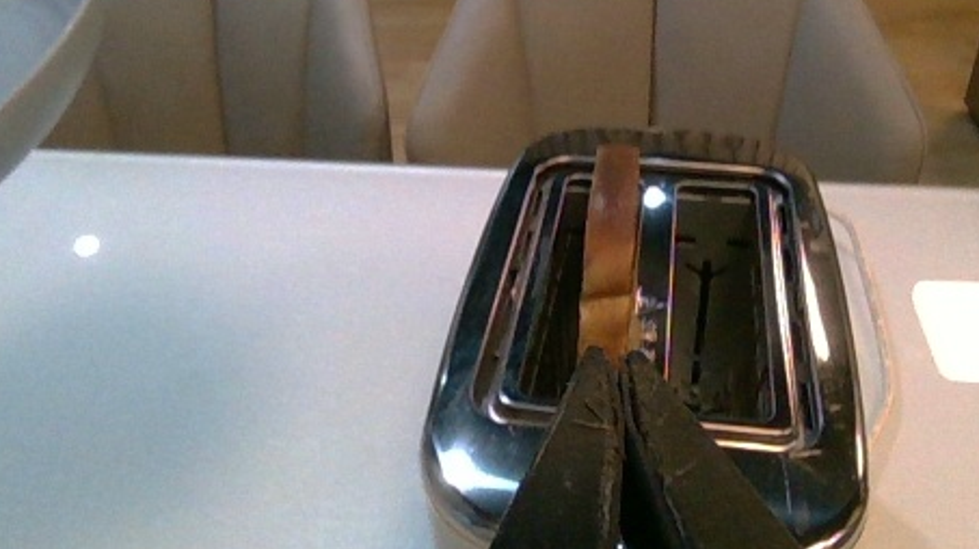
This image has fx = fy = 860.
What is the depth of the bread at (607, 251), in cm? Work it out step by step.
True size ≈ 1.9 cm
Edge pixels: (583, 251), (637, 252)
Size in the image = √((637 - 583)² + (252 - 251)²) = 54 px
Depth = focal length · true size / size in the image = 860 · 1.9 / 54 = 30.3 cm
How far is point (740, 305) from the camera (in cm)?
42.3
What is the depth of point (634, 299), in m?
0.32
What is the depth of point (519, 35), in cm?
87.4
